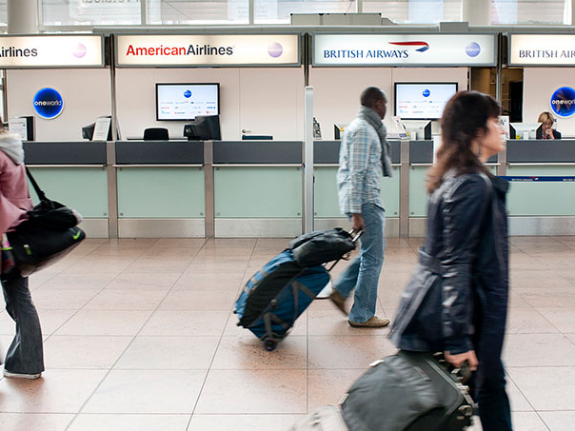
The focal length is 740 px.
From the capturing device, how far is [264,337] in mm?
4561

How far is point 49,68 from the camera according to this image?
29.8ft

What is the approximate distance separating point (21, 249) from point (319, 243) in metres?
1.68

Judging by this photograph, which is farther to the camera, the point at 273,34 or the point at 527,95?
the point at 527,95

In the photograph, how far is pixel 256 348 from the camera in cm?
462

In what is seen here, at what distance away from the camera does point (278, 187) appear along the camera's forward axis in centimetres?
897

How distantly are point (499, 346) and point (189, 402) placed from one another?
5.97 ft

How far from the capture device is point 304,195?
8942 mm

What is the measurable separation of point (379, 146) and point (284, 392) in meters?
1.77

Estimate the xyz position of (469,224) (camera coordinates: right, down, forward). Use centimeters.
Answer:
(58, 3, 236)

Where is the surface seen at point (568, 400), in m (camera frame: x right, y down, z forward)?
(1.40, 0.92, 3.72)

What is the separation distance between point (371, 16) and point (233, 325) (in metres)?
8.21

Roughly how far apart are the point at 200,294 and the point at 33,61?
459 centimetres

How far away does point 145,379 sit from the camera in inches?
160

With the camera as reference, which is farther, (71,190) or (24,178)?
(71,190)

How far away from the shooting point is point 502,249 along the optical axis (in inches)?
94.4

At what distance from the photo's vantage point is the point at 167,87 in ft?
39.1

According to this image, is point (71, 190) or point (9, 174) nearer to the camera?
point (9, 174)

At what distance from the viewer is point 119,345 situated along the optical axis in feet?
15.3

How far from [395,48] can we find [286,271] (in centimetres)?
519

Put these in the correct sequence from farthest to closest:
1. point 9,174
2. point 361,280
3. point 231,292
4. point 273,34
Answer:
point 273,34 → point 231,292 → point 361,280 → point 9,174

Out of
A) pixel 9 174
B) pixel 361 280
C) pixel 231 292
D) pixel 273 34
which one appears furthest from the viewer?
pixel 273 34

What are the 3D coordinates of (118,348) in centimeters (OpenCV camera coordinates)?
(-106, 83, 462)
